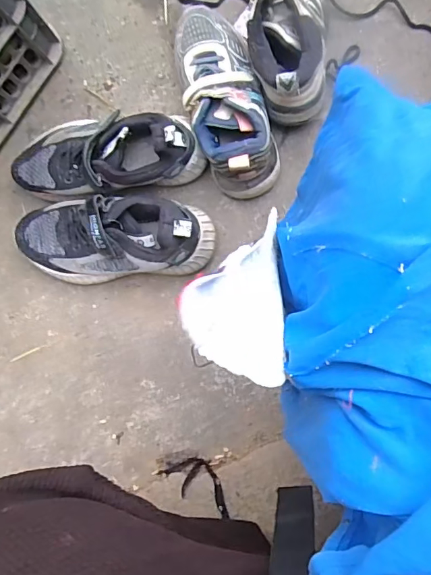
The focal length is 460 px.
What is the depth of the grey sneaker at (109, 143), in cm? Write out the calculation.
Opposite edges: (10, 168), (199, 145)
Actual size across the line of sight: about 22.0 cm
Size in the image = sqrt((199 - 10)^2 + (168 - 145)^2) = 190 px
Depth = focal length * actual size / size in the image = 460 * 22.0 / 190 = 53.3 cm
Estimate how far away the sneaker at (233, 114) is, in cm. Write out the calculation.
Opposite edges: (196, 5), (251, 199)
Actual size across the line of sight: about 23.1 cm
Size in the image = sqrt((251 - 196)^2 + (199 - 5)^2) = 202 px
Depth = focal length * actual size / size in the image = 460 * 23.1 / 202 = 52.6 cm
